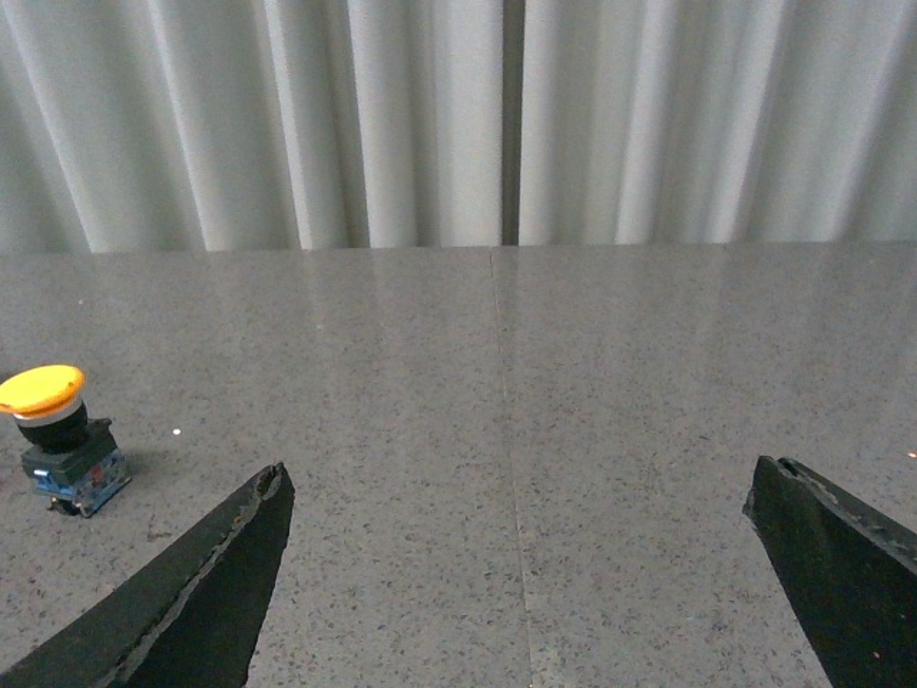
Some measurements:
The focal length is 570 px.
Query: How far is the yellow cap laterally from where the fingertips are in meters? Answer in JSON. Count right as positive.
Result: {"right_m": -0.213}
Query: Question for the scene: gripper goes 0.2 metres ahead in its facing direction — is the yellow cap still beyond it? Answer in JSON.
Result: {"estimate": false}
